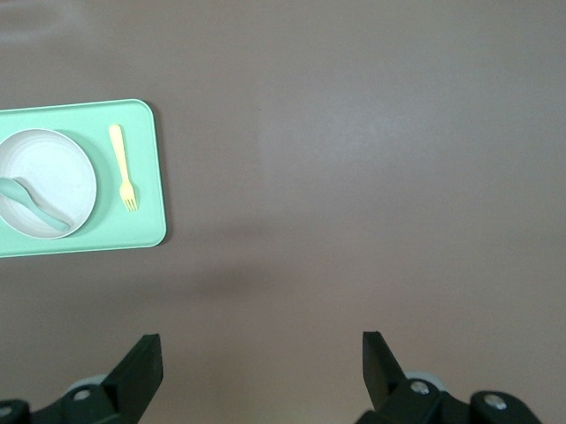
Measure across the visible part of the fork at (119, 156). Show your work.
True span ~ 15.9 cm
Edges: (113, 124), (131, 211)
Span in the image = sqrt((131 - 113)**2 + (211 - 124)**2) = 89 px
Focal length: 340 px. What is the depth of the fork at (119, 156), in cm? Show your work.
Depth = focal length * true span / span in the image = 340 * 15.9 / 89 = 60.7 cm
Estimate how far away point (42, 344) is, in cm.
67.0
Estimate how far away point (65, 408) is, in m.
0.10
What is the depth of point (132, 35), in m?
0.59
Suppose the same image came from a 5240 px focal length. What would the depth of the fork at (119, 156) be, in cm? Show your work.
Depth = focal length * true span / span in the image = 5240 * 15.9 / 89 = 936.1 cm
